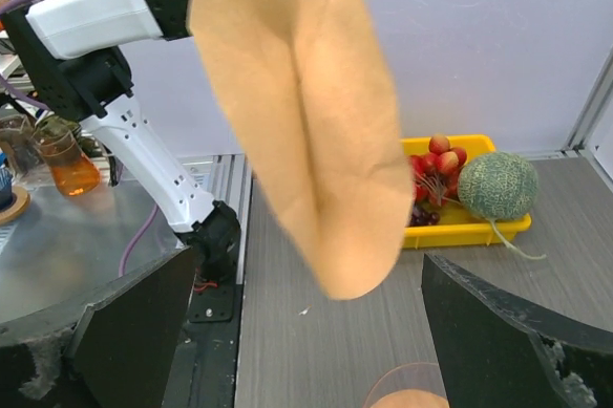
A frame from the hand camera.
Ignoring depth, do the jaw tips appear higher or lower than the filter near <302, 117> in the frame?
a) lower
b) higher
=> a) lower
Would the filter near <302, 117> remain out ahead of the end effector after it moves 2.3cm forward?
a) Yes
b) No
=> a) Yes
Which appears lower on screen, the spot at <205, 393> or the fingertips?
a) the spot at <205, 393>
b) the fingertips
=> a) the spot at <205, 393>
